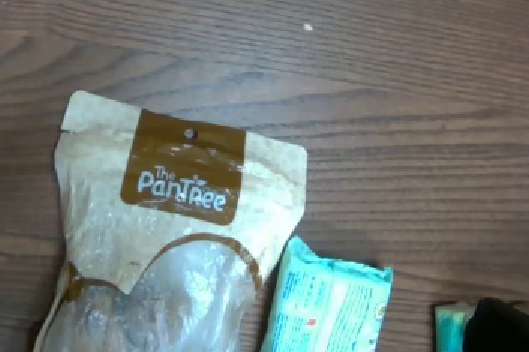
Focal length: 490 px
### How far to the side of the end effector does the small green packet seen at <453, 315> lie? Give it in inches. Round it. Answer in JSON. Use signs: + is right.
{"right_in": 7}

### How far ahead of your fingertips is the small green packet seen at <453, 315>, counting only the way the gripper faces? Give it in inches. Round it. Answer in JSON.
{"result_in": 7}

